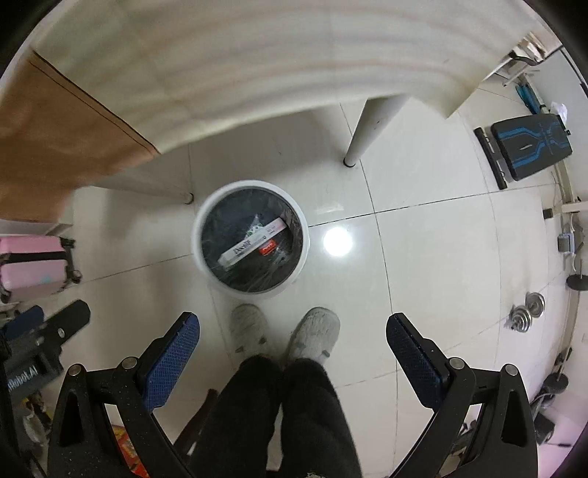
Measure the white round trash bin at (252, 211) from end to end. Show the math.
True size ≈ 22.7 cm
Edge pixels: (224, 291), (276, 186)
Size in the image = sqrt((276 - 224)^2 + (291 - 186)^2) = 117 px
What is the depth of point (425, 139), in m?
0.641
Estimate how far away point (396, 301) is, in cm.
65.2
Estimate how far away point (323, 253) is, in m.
0.657
